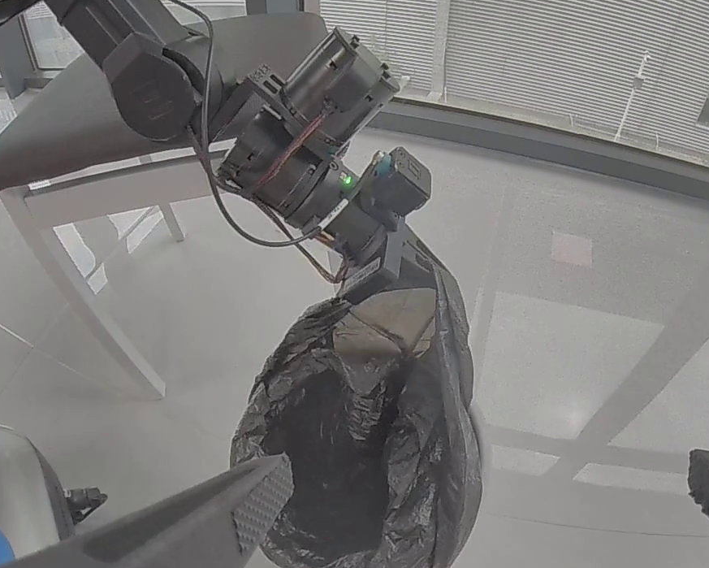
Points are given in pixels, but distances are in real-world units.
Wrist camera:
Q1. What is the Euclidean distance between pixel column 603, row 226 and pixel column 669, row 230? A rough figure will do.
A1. Roughly 7 inches in a straight line.

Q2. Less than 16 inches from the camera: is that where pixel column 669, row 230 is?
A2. no

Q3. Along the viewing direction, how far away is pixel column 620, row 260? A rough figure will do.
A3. Looks like 30 inches.

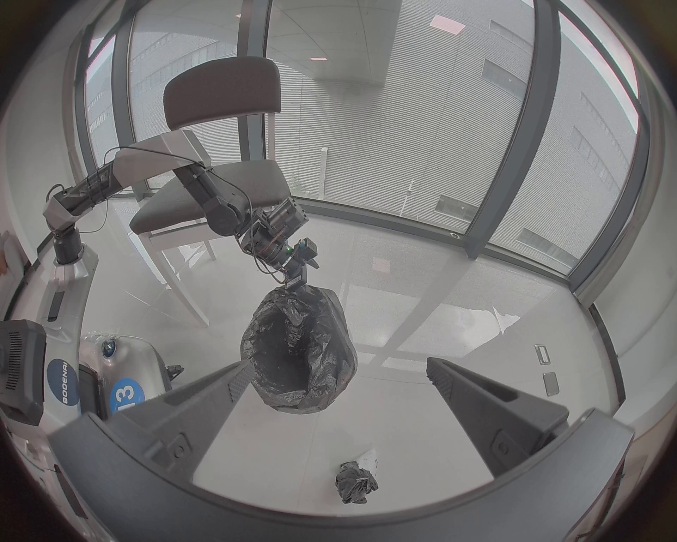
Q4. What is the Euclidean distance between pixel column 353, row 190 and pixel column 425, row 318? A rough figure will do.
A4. Roughly 33 inches in a straight line.

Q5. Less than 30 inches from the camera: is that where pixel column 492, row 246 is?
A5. no

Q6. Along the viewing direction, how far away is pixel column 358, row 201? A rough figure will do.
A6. Looks like 44 inches.

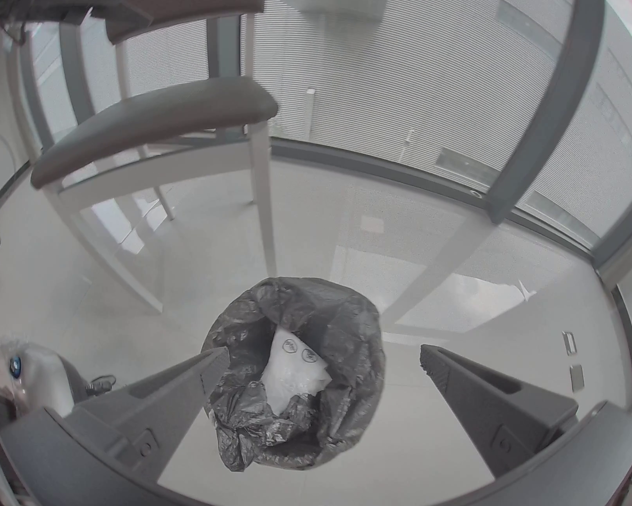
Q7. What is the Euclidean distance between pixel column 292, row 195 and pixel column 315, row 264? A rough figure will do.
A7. Roughly 14 inches in a straight line.

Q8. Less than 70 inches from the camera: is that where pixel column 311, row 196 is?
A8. yes

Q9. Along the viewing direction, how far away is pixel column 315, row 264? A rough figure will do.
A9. Looks like 24 inches.

